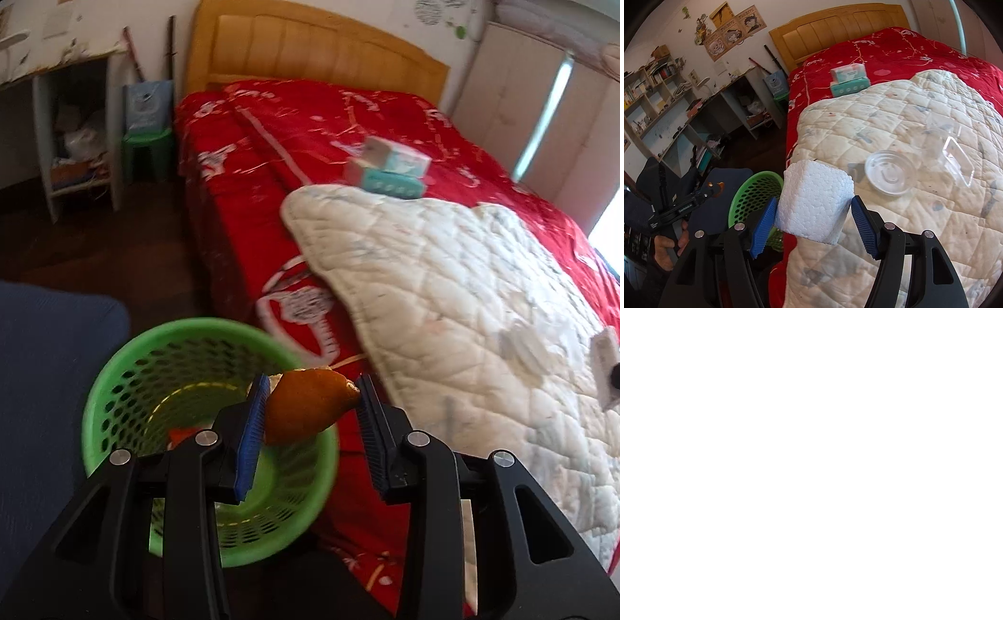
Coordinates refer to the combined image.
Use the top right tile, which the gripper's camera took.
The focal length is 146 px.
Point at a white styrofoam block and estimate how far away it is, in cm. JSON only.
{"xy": [816, 201], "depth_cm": 10.7}
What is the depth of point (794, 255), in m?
0.214
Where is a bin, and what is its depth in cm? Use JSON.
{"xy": [757, 194], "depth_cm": 55.0}
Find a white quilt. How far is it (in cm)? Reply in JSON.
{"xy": [920, 113], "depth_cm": 29.1}
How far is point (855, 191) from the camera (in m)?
0.227
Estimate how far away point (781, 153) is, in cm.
132.1
